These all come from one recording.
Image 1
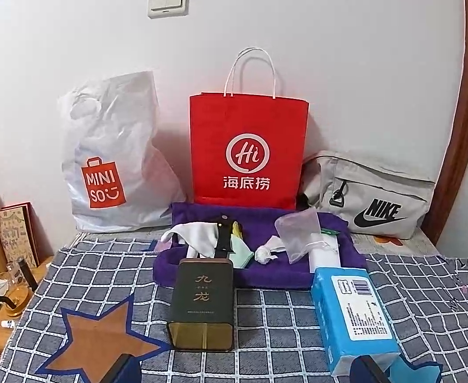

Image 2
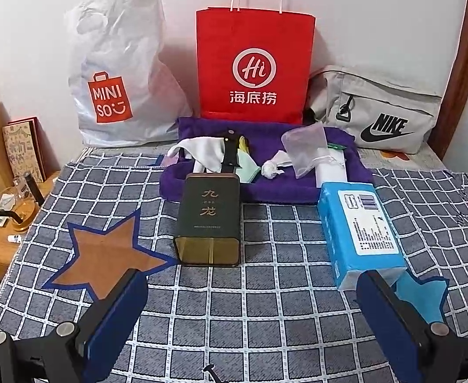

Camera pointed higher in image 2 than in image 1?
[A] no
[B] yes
[A]
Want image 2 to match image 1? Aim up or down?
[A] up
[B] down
[A]
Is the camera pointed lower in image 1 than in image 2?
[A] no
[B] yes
[A]
